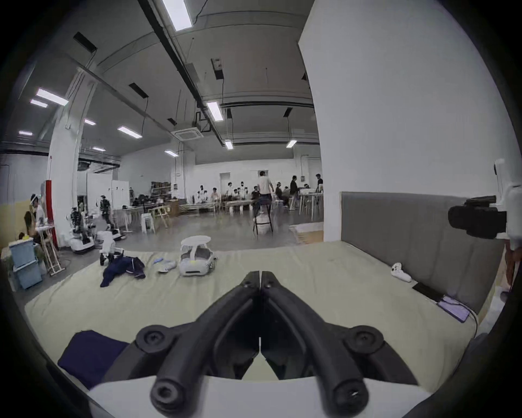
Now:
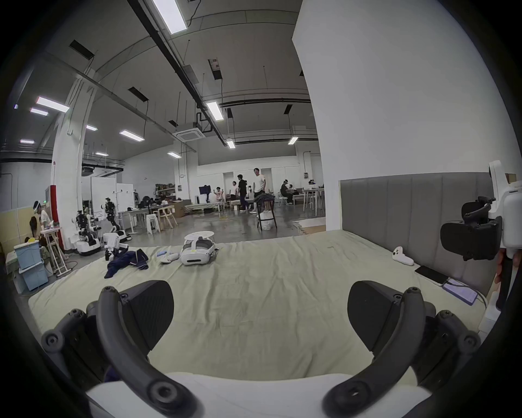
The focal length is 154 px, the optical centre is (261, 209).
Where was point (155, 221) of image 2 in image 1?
[150, 220]
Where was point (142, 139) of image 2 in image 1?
[140, 136]
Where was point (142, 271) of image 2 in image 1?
[140, 281]
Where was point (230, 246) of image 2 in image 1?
[229, 255]
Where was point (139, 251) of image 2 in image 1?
[136, 259]
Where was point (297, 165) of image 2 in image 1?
[294, 168]
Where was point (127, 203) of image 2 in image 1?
[122, 201]
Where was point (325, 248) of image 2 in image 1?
[325, 261]
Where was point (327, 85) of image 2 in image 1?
[333, 93]
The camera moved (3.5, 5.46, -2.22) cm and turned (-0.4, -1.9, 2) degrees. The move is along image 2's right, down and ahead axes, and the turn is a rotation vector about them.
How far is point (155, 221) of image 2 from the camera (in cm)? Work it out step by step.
Match in image 1: (150, 220)
Lens distortion: too large to triangulate
Depth ≈ 377.5 cm
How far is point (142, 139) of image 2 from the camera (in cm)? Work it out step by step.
Match in image 1: (140, 136)
Lens distortion: too large to triangulate
Depth ≈ 434.0 cm
